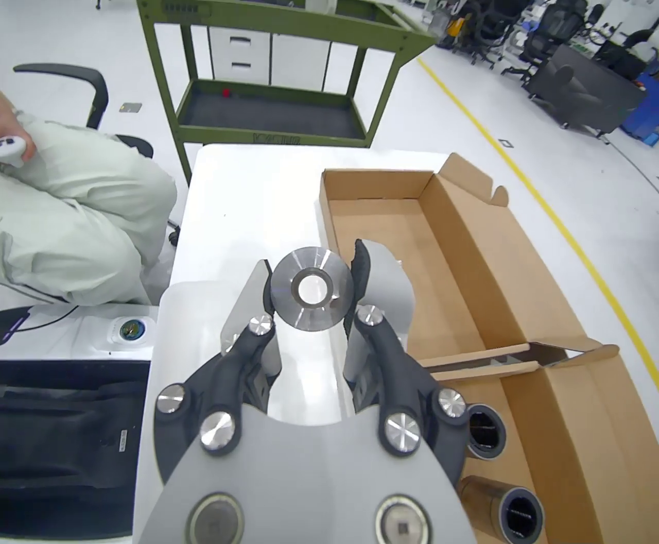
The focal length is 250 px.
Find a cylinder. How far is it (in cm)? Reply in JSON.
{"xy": [486, 444], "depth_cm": 23.9}
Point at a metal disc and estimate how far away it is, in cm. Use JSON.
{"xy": [335, 295], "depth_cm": 11.5}
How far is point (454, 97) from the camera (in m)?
2.373
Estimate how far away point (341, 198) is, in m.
0.471
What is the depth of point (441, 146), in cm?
177.8
